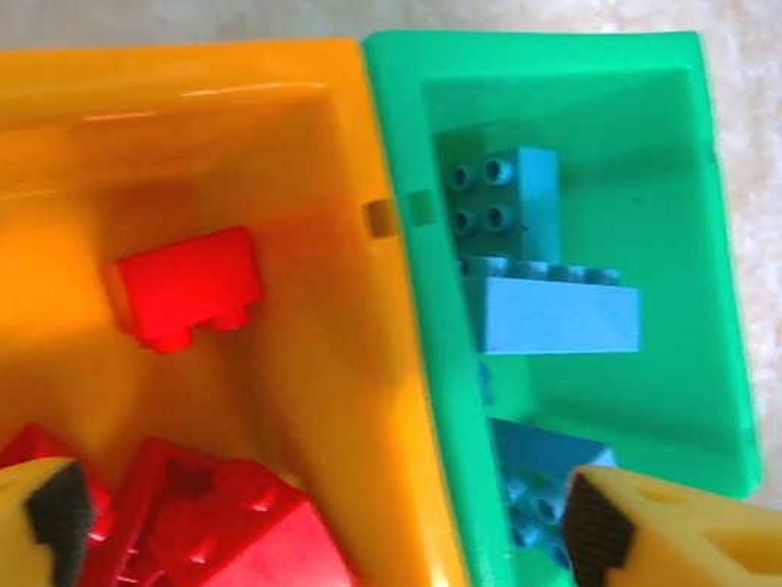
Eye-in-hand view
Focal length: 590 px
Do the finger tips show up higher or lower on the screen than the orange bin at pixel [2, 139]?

The finger tips are lower in the photo.

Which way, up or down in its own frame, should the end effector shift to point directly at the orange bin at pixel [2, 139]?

For pointing at the orange bin at pixel [2, 139], the required vertical shift in the gripper's own frame is up.

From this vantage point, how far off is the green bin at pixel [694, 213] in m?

The green bin at pixel [694, 213] sits about 0.186m away.

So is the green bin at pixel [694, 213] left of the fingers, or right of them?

That's right.

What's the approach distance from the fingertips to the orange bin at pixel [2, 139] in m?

0.023m more.

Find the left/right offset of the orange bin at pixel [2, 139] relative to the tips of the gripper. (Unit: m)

Roughly 0.051m left.

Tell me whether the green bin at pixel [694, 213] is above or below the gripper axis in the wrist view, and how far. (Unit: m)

A correction of 0.009m up.

